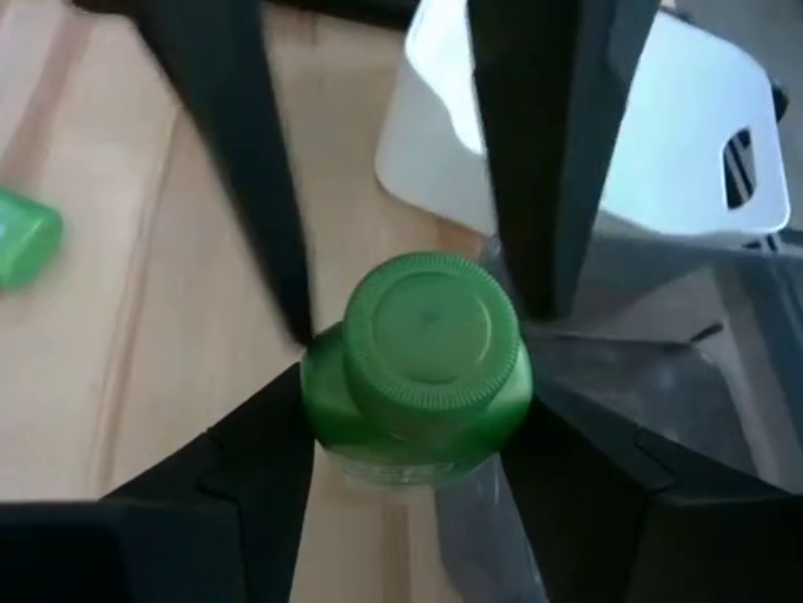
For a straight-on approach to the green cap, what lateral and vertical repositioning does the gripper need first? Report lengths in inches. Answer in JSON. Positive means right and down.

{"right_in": -0.1, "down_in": -0.8}

